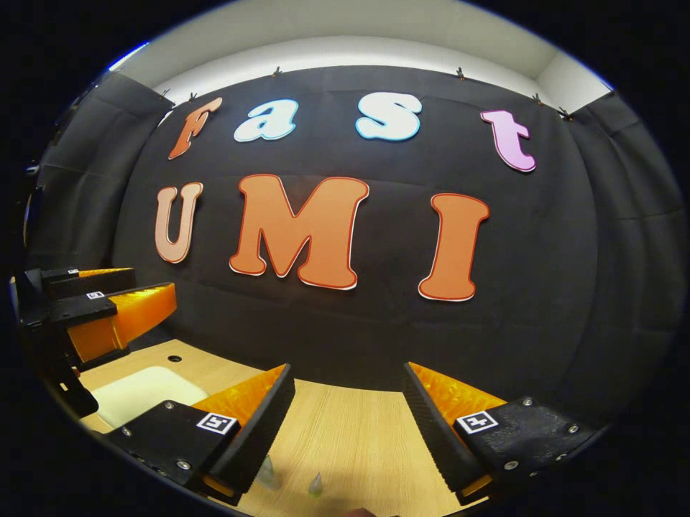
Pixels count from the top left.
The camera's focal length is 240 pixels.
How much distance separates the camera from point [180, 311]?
62.6 cm
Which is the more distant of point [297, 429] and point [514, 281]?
point [514, 281]
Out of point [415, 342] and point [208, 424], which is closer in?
point [208, 424]
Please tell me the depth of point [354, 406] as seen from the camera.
51.5 cm
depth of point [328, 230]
52.5 cm
